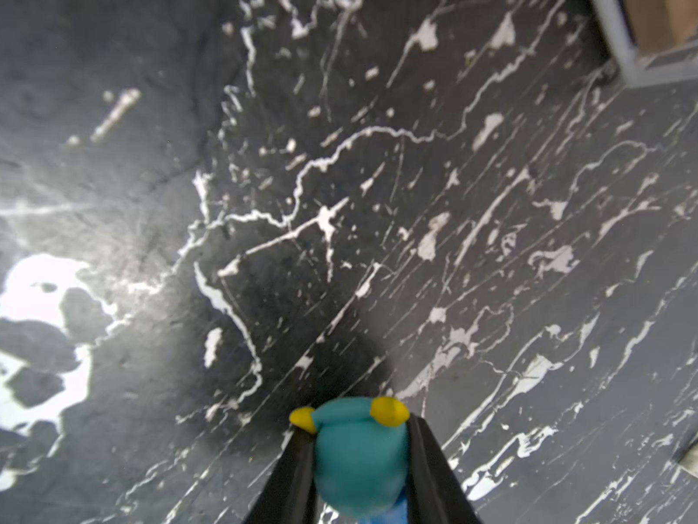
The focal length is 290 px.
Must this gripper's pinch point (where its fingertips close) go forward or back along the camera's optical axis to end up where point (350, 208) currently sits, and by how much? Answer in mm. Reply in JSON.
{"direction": "back", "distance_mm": 18}

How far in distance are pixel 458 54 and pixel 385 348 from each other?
0.258ft

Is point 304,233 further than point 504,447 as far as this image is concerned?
No

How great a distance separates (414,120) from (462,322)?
63mm

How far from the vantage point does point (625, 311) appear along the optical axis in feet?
0.41

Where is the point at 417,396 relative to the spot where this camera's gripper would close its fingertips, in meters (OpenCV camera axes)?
(0.020, -0.006, 0.011)

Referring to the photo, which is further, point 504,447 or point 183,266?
point 504,447

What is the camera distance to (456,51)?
0.07 meters

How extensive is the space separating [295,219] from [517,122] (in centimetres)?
6.8

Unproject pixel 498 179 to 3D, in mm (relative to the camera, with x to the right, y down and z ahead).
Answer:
(45, -23, 85)

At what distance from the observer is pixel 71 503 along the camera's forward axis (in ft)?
0.27

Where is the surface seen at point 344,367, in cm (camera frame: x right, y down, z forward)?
(-0.1, 3.1, 9.2)

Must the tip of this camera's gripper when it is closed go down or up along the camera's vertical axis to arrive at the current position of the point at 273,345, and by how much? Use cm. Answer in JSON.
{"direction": "up", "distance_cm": 3.0}

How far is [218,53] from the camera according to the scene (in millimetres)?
59

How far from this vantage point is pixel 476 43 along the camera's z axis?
0.235 ft

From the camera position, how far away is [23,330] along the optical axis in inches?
2.59

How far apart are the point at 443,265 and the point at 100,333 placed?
0.295 ft

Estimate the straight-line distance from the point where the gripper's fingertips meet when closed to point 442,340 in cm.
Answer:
3.8

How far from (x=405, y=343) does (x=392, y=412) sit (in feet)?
0.08

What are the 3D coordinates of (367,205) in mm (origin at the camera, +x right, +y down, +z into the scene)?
(5, -14, 77)

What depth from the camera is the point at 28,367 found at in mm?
68

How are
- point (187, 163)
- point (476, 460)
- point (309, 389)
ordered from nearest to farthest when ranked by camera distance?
point (187, 163) < point (309, 389) < point (476, 460)

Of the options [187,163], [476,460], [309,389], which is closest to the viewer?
[187,163]

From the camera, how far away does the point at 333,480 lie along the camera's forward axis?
0.236 feet

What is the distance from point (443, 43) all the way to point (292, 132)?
1.64 inches

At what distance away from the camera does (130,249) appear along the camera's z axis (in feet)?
0.22

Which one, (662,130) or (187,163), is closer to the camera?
(187,163)
